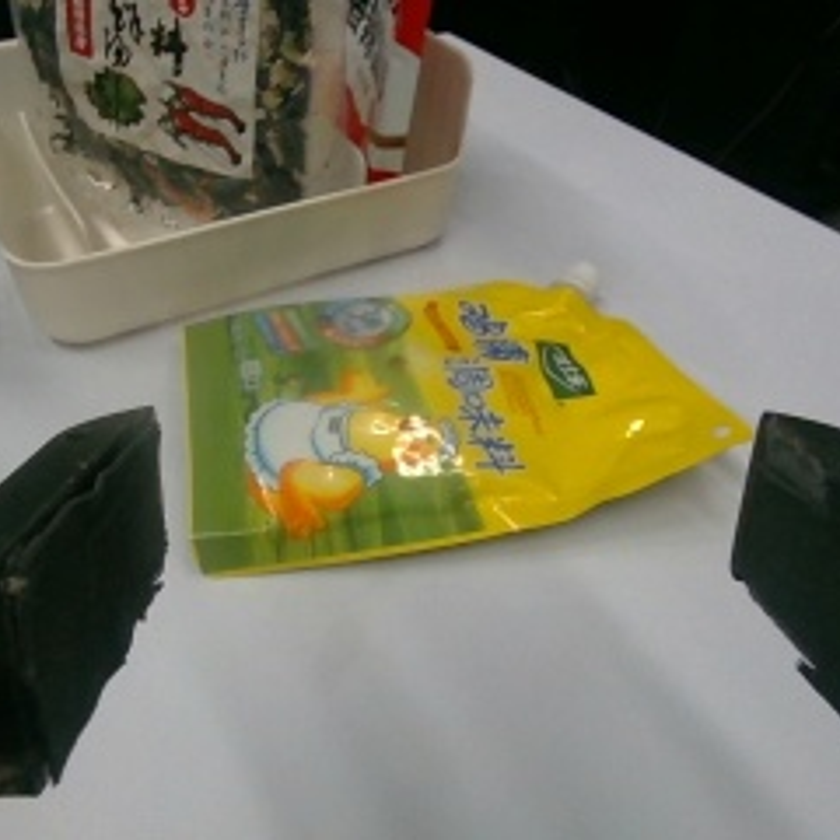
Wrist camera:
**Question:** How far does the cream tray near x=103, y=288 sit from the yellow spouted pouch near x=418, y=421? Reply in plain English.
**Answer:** That's roughly 14.5cm.

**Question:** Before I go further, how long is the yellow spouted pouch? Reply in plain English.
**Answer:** Approximately 19.8cm.

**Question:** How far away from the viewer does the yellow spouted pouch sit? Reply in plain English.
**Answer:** 28.6cm, roughly.

